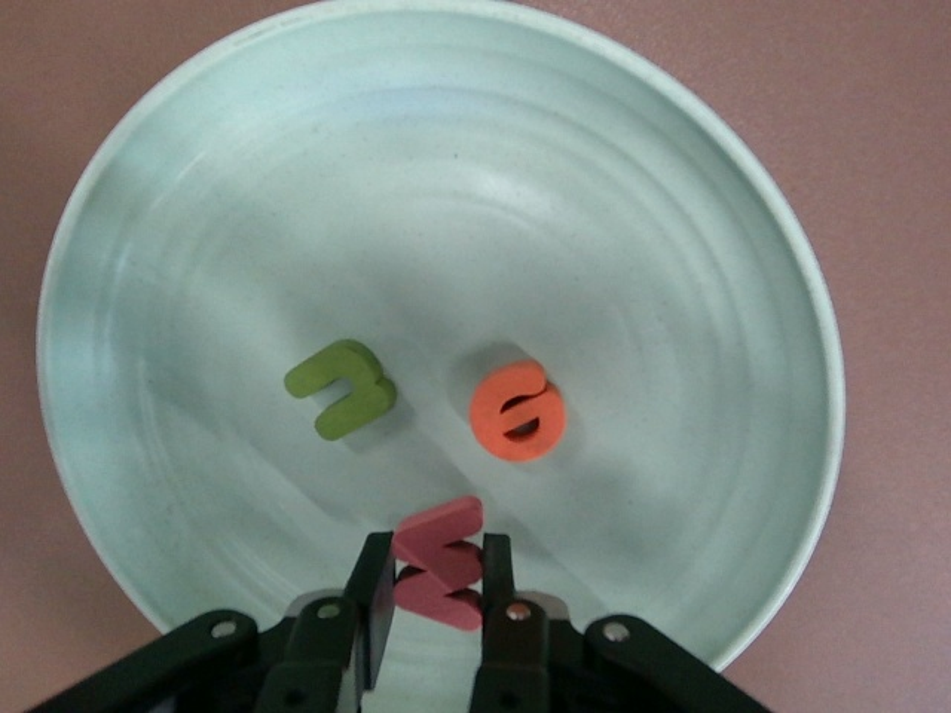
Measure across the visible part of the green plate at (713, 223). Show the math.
Actual size ~ 18.6 cm
Edges: (42, 295), (840, 351)
Size in the image = sqrt((840 - 42)**2 + (351 - 295)**2) = 800 px
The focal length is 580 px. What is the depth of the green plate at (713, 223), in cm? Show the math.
Depth = focal length * actual size / size in the image = 580 * 18.6 / 800 = 13.5 cm
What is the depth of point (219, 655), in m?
0.103
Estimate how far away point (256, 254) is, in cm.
15.4
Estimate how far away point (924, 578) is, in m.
0.164
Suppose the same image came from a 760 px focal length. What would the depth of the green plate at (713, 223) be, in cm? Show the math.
Depth = focal length * actual size / size in the image = 760 * 18.6 / 800 = 17.7 cm
